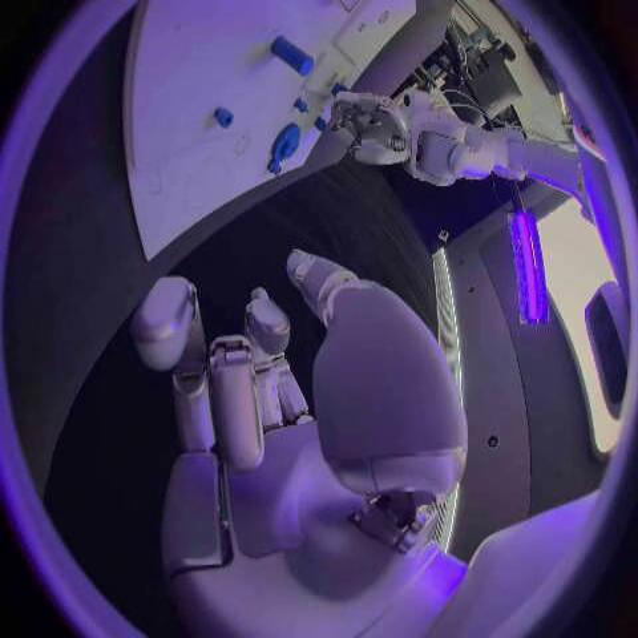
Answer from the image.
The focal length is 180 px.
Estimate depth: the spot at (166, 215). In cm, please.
The spot at (166, 215) appears at a camera distance of 15.4 cm.
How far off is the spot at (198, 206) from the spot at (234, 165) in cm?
From the spot at (234, 165) to the spot at (198, 206) it is 6.7 cm.
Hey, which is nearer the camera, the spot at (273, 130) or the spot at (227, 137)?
Measured from the camera, the closer of the spot at (273, 130) and the spot at (227, 137) is the spot at (227, 137).
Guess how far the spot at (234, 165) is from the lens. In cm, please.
The distance between the lens and the spot at (234, 165) is 20.2 cm.
